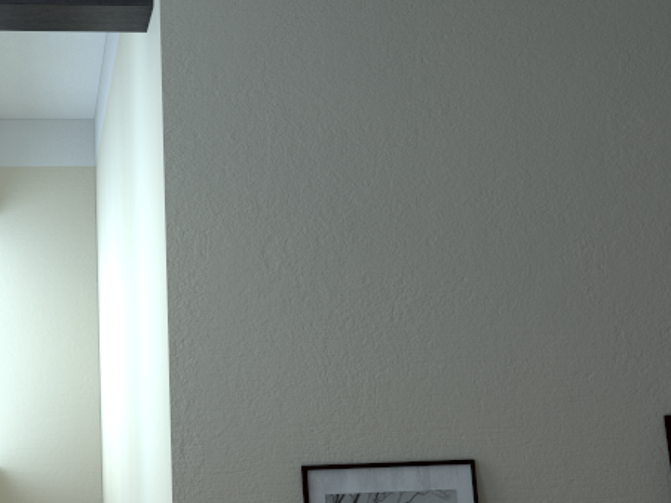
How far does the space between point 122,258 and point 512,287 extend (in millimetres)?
3447

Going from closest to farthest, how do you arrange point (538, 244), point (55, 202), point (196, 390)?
point (196, 390)
point (538, 244)
point (55, 202)

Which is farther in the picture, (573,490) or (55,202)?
(55,202)

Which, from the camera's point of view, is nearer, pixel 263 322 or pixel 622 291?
pixel 263 322

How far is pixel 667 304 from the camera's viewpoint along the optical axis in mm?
5519

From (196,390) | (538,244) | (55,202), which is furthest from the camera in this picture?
(55,202)

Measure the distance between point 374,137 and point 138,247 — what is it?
71.1 inches

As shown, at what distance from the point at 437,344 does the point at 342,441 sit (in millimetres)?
546

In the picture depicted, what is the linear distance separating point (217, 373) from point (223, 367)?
3cm

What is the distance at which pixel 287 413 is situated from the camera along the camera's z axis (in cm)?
513

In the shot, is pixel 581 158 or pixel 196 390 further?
pixel 581 158

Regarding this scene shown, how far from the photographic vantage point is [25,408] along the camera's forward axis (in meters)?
12.1

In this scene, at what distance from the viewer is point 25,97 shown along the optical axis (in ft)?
37.9

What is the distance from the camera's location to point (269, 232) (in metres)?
5.20

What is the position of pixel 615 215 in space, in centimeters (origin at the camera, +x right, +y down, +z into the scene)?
(114, -14, 551)

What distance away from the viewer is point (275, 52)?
5288 mm

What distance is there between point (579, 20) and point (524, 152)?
608mm

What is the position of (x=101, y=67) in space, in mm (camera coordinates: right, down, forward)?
(-1895, -1490, 10644)

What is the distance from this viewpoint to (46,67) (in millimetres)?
10559

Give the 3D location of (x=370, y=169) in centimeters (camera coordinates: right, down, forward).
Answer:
(14, -33, 532)

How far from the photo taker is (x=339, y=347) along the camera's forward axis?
205 inches

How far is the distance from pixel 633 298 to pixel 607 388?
38cm

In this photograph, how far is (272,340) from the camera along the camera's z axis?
5.15 m
